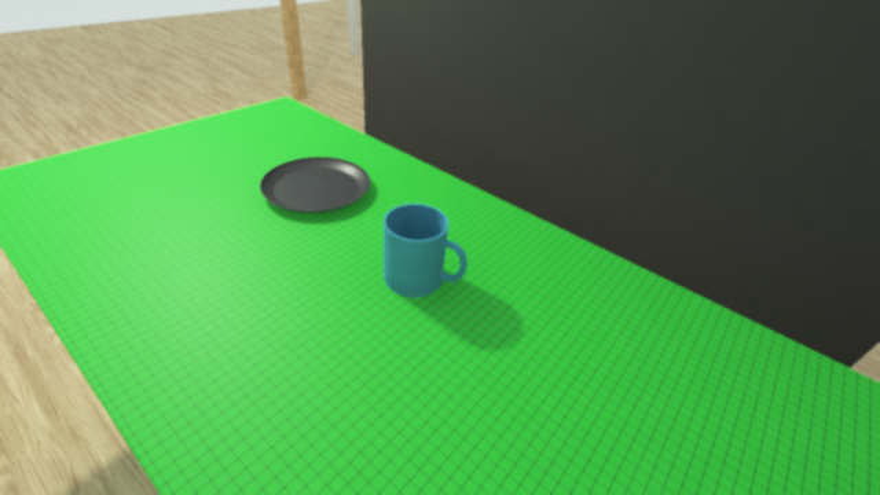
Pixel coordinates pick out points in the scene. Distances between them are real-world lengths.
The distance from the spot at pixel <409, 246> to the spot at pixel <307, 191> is 32.9 cm.
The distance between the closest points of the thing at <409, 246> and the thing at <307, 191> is 15.0 cm.
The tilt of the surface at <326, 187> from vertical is 90 degrees.
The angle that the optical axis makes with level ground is 39 degrees.
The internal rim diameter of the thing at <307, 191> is 19.2 cm.
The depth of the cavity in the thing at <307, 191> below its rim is 1.4 cm.
